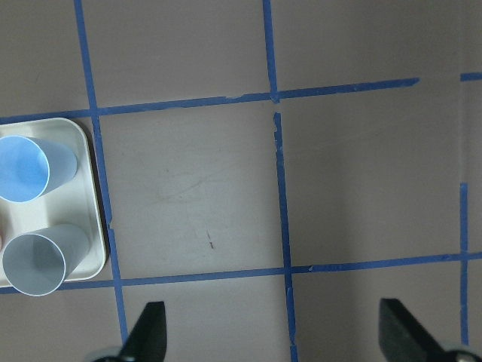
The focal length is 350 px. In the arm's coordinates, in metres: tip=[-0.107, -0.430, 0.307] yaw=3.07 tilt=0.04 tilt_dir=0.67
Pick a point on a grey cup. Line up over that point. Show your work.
Grey cup: at (41, 261)
Spot straight below the gripper: (259, 192)
Error right in the picture ≈ -0.296 m
Error up in the picture ≈ -0.087 m
Picture right, in the arm's axes = (cos(yaw), sin(yaw)) = (cos(3.07), sin(3.07)) = (-0.997, 0.072)
Picture up, in the arm's axes = (-sin(yaw), cos(yaw)) = (-0.072, -0.997)
Move = error right * picture right + error up * picture up = -0.296 * (-0.997, 0.072) + (-0.087) * (-0.072, -0.997) = (0.301, 0.065) m
Goal = tip + move = (-0.107, -0.430) + (0.301, 0.065) = (0.194, -0.365) m
Length of the move = sqrt(0.301^2 + 0.065^2) = 0.308 m
Lined up before the move (within 0.02 m)? 0.308 >= 0.02, so no
